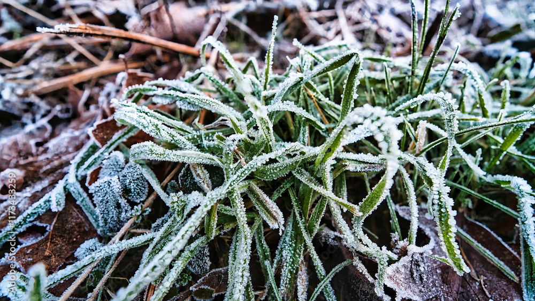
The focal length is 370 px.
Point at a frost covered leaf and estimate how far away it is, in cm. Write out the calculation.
Pixel: (170, 155)
Opposite edges: (130, 149), (220, 161)
Size in pixels = sqrt((220 - 130)^2 + (161 - 149)^2) = 91 px
True size: about 4.3 cm
Depth = focal length * true size / size in pixels = 370 * 4.3 / 91 = 17.5 cm
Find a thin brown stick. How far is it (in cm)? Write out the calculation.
Pixel: (120, 35)
Opposite edges: (39, 28), (198, 51)
Size in pixels = sqrt((198 - 39)^2 + (51 - 28)^2) = 161 px
True size: about 10.3 cm
Depth = focal length * true size / size in pixels = 370 * 10.3 / 161 = 23.7 cm
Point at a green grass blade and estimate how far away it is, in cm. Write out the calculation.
Pixel: (487, 254)
Opposite edges: (457, 229), (518, 280)
Size in pixels = sqrt((518 - 457)^2 + (280 - 229)^2) = 80 px
True size: about 4.1 cm
Depth = focal length * true size / size in pixels = 370 * 4.1 / 80 = 19.0 cm
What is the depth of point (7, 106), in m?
0.279
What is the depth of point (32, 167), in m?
0.227
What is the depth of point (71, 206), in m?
0.201
